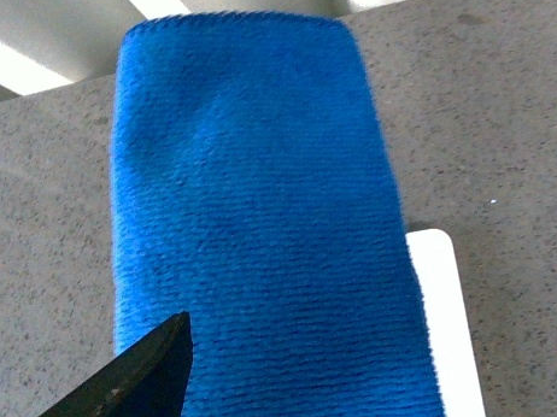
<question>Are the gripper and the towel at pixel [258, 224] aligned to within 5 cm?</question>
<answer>Yes</answer>
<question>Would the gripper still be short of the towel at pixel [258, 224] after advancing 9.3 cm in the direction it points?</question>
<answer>No</answer>
